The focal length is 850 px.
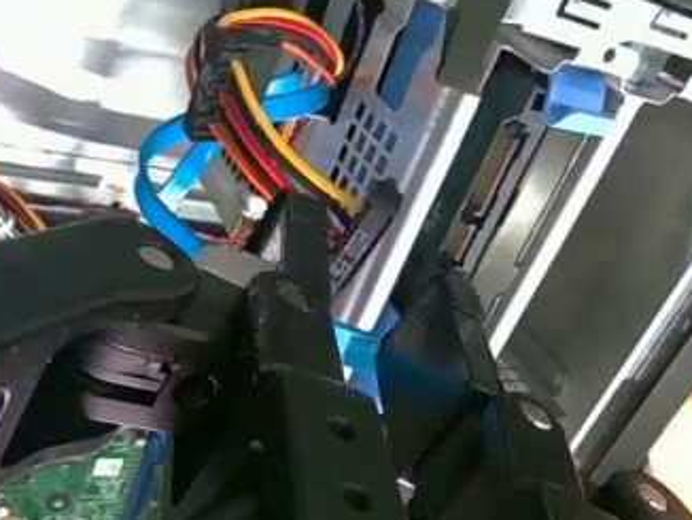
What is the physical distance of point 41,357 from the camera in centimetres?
9.2

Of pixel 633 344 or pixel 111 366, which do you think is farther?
pixel 633 344

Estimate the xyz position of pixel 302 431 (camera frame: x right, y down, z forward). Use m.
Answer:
(-0.004, 0.018, 0.085)

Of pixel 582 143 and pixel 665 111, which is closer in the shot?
pixel 582 143

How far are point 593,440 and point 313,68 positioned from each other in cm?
13.7

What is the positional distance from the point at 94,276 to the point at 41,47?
22.2 centimetres

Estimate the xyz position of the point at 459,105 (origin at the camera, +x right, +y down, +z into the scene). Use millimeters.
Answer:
(25, -35, 194)

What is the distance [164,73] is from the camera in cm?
31.8

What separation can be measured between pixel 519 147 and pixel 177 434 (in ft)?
0.384

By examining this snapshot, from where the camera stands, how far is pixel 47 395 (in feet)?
0.337

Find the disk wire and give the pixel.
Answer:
[264, 85]

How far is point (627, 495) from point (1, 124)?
0.262 metres

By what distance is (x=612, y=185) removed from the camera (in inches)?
10.97

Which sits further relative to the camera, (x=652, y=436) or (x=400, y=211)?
(x=652, y=436)

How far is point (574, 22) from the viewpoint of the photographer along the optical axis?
6.54 inches

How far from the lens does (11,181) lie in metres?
0.316

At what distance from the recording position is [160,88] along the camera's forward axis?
32.1 cm

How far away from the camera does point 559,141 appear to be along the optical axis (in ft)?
0.666
